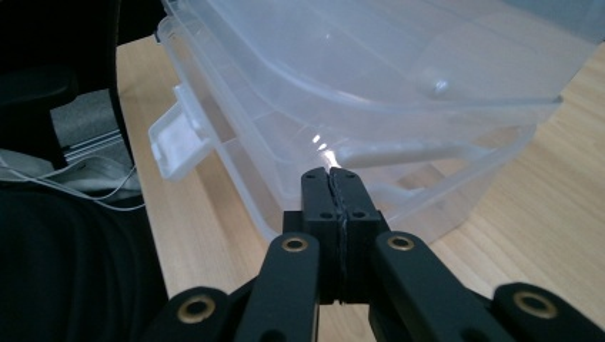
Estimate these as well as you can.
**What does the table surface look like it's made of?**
It looks like light wood or a wood-effect laminate.

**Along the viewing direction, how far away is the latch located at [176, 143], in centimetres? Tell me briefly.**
25.8 cm, roughly.

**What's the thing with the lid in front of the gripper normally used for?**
It's normally used for storing things.

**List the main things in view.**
Clear plastic box with lid, wooden table, black gripper, white cables

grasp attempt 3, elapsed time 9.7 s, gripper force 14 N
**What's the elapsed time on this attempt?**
9.7 s

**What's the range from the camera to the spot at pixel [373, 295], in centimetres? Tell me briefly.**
7.5 cm, roughly.

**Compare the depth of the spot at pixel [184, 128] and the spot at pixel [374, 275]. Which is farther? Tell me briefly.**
Farther: the spot at pixel [184, 128]

